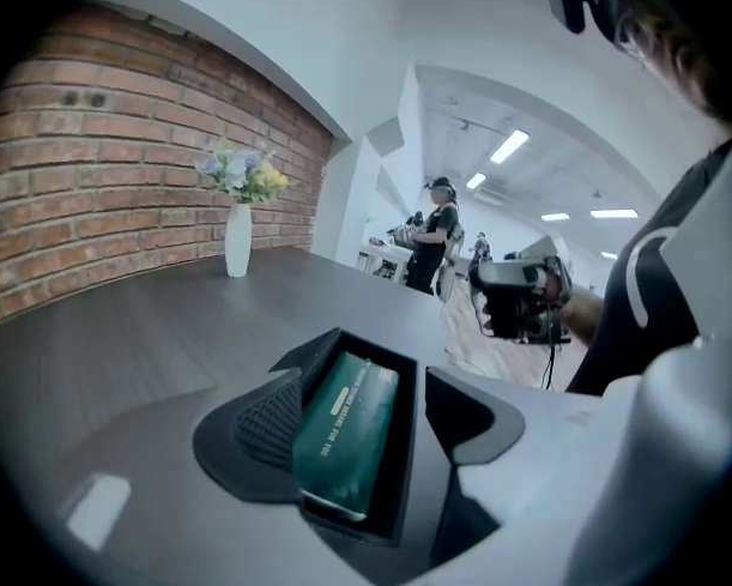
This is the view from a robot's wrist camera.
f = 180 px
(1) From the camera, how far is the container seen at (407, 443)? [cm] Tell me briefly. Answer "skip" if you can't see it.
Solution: It's roughly 13.4 cm from the lens.
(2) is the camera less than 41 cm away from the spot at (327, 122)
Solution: nope
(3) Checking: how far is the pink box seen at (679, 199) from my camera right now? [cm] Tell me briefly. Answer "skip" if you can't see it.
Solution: skip
